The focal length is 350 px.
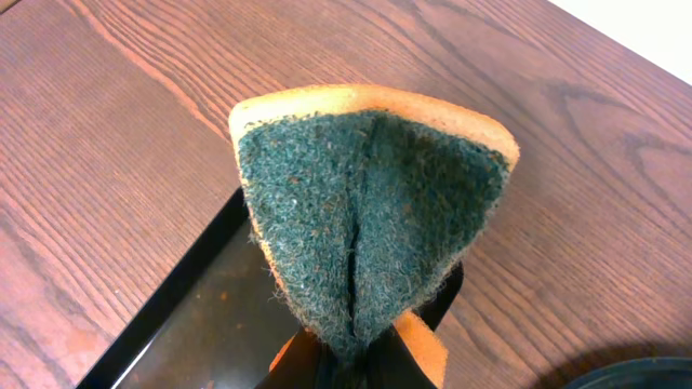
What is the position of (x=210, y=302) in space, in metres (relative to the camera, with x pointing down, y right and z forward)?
(0.091, -0.117, 0.297)

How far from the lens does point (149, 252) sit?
312 mm

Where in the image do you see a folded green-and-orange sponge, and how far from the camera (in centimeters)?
[368,228], 6.9 centimeters

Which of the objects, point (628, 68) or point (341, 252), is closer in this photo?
point (341, 252)

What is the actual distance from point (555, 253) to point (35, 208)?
18.80 inches

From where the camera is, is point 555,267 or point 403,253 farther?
point 555,267

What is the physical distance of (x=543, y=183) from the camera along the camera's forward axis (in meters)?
0.330

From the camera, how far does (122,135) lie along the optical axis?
1.126 feet

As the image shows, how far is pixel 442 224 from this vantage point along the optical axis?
66 mm

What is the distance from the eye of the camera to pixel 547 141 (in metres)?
0.342

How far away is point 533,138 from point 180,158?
1.131ft

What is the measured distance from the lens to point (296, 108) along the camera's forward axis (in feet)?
0.213

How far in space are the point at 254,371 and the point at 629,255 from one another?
1.118 feet

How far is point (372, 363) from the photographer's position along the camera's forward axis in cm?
6.8

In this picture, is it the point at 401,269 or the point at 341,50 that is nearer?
the point at 401,269

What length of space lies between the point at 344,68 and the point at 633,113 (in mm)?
296

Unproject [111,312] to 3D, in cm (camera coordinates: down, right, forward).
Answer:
(10.1, -20.2, 29.7)

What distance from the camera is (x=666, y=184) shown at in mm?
329
